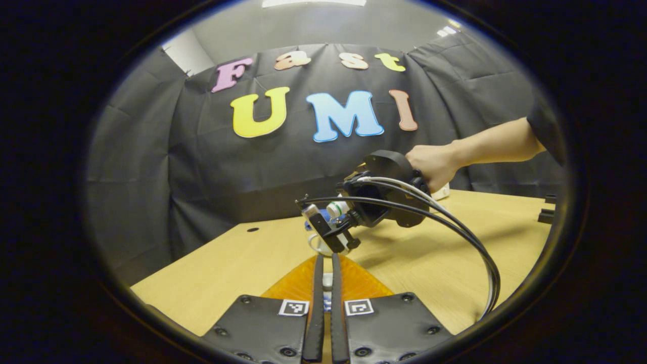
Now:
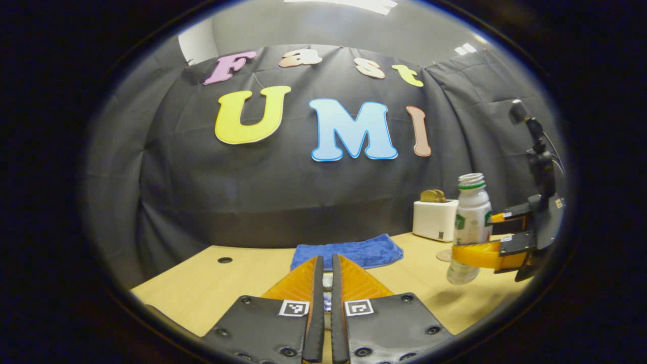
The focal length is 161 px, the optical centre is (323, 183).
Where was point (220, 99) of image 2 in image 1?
[232, 103]
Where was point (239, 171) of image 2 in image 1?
[259, 157]
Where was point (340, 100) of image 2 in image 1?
[331, 92]
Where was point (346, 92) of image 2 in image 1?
[335, 85]
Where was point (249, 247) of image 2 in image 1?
[272, 218]
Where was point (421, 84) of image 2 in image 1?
[403, 68]
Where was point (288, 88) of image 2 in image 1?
[287, 88]
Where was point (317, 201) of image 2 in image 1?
[322, 173]
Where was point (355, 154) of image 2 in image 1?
[347, 134]
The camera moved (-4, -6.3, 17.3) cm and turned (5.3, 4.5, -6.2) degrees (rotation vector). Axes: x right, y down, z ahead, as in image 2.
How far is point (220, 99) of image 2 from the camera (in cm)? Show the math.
Match in image 1: (232, 103)
Lens distortion: too large to triangulate
Depth ≈ 57.7 cm
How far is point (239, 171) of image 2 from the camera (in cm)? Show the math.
Match in image 1: (259, 157)
Lens distortion: too large to triangulate
Depth ≈ 57.0 cm
